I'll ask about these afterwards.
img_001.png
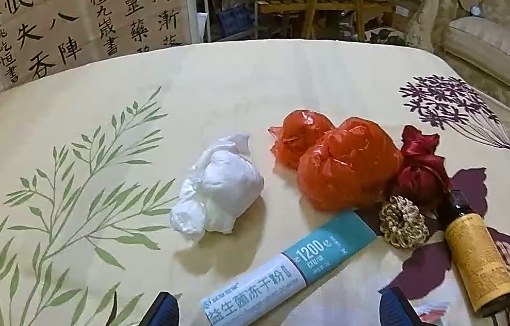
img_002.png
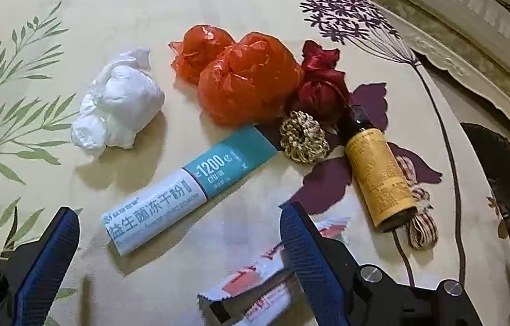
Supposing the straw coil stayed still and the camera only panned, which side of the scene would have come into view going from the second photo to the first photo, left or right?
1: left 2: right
1
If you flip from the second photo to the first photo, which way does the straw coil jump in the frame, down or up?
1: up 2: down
2
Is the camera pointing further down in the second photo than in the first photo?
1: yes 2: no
1
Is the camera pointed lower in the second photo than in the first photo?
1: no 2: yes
2
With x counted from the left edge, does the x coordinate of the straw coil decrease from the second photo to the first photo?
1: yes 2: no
2
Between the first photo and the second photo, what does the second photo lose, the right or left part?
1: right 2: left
2
